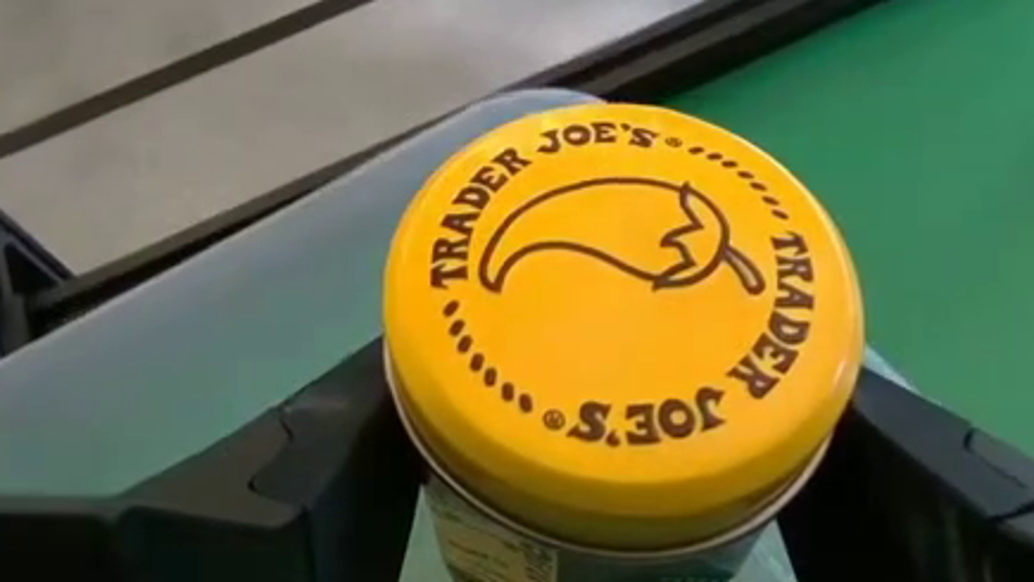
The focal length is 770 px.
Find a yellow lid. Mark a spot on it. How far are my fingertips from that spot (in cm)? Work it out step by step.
Where the fingertips would meet: at (582, 360), depth ≈ 11.0 cm
Yellow lid: at (623, 305), depth ≈ 7.4 cm
Ahead = object depth − fingertip depth = 7.4 − 11.0 = -3.6 cm
Right of the fingertips ≈ 0.1 cm
Down from the fingertips ≈ -1.1 cm
Total distance = √(ahead² + right² + down²) = √((-3.6)² + 0.1² + (-1.1)²) = 3.8 cm
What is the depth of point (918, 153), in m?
0.24
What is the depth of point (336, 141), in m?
1.37
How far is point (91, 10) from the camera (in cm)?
166.2
